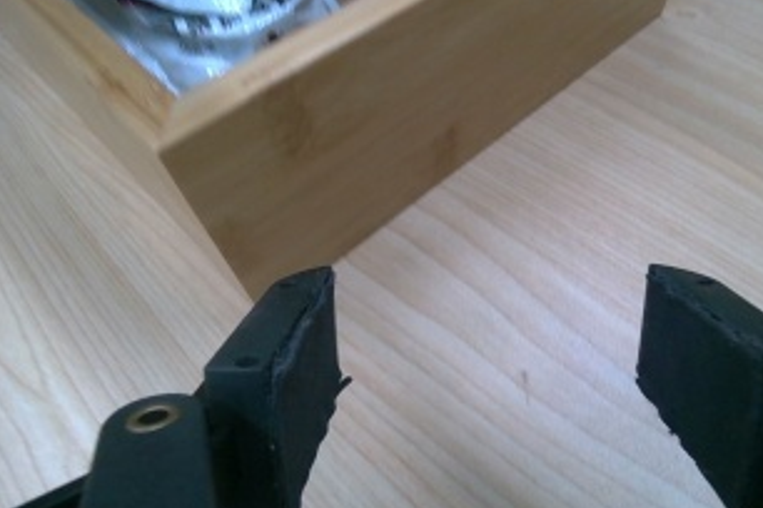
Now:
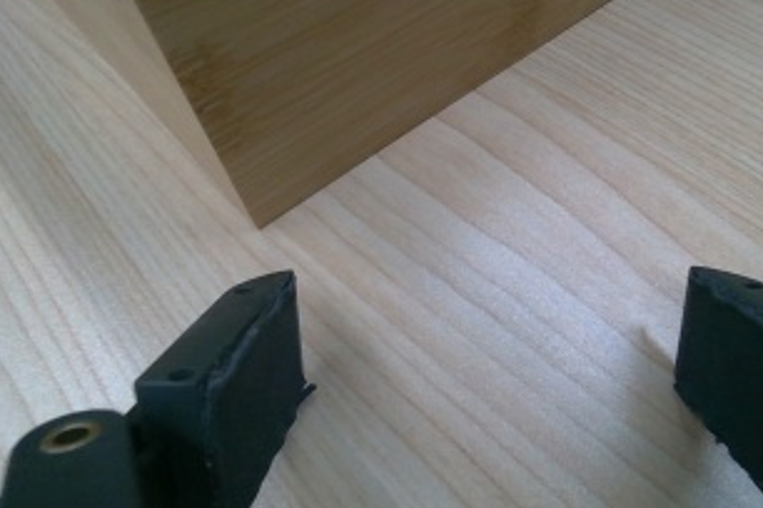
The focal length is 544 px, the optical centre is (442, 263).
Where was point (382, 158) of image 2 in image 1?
[348, 259]
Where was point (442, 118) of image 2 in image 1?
[390, 226]
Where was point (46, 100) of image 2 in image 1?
[105, 227]
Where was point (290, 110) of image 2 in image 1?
[282, 242]
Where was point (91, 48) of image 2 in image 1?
[133, 184]
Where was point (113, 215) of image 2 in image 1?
[160, 312]
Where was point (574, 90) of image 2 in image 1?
[485, 200]
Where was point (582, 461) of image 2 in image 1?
[481, 465]
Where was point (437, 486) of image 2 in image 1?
[387, 486]
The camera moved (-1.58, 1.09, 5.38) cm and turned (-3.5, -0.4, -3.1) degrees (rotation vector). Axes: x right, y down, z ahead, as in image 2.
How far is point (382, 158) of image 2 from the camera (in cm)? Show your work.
Match in image 1: (348, 259)
Lens distortion: small
Corrected for the turn = (348, 259) rotated by (3.5, 0.4, 3.1) degrees = (353, 221)
Disparity in y = 221 - 158 = 63 px
Pixels from centre = 221 - 263 = -42 px
Depth = (focal length * move down - pixels from centre * move ahead) / disparity = (544 * 1.09 - (-42) * 5.38) / 63 = (592.96 - (-225.96)) / 63 = 818.92 / 63 = 13.0 cm
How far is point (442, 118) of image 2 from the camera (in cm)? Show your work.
Match in image 1: (390, 226)
Lens distortion: small
Corrected for the turn = (390, 226) rotated by (3.5, 0.4, 3.1) degrees = (397, 190)
Disparity in y = 190 - 118 = 72 px
Pixels from centre = 190 - 263 = -73 px
Depth = (focal length * move down - pixels from centre * move ahead) / disparity = (544 * 1.09 - (-73) * 5.38) / 72 = (592.96 - (-392.74)) / 72 = 985.7 / 72 = 13.7 cm
